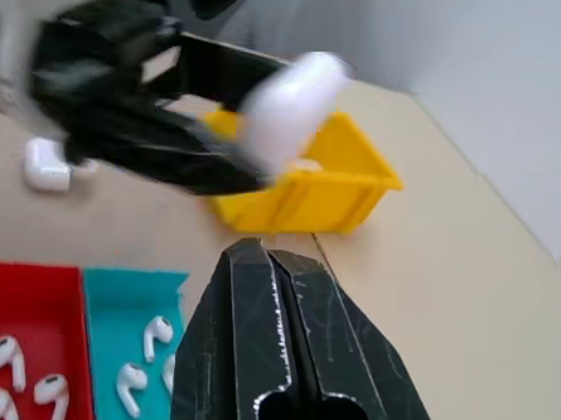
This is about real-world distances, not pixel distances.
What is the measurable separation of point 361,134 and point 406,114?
0.393 metres

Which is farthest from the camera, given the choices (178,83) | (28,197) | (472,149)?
(472,149)

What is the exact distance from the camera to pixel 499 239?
666 mm

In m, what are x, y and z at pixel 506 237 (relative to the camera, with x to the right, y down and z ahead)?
(0.292, 0.037, 0.679)

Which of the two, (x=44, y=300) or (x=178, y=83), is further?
(x=44, y=300)

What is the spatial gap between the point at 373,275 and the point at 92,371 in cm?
29.8

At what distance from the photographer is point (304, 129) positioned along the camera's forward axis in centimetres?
16.4

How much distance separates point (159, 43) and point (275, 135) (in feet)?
0.271

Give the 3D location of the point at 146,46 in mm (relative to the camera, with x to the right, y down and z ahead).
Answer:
(-54, -66, 199)

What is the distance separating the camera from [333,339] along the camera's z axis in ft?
0.215

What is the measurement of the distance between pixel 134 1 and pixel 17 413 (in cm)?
20.5

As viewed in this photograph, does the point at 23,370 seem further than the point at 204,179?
Yes

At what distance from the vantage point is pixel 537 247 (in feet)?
2.294

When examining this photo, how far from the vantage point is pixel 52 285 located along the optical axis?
0.926 feet

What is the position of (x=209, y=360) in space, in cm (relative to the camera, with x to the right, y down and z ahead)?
(-0.9, 1.9, 6.2)

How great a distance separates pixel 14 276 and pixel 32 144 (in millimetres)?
136

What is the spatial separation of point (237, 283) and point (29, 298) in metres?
0.257

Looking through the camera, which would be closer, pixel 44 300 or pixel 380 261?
pixel 44 300

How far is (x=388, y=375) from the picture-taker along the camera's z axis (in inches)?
2.51

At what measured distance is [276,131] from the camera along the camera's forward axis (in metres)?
0.158

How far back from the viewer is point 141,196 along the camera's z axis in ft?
1.345

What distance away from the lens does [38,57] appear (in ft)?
0.568

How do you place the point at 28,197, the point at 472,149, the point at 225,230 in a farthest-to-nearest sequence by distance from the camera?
the point at 472,149 > the point at 225,230 > the point at 28,197
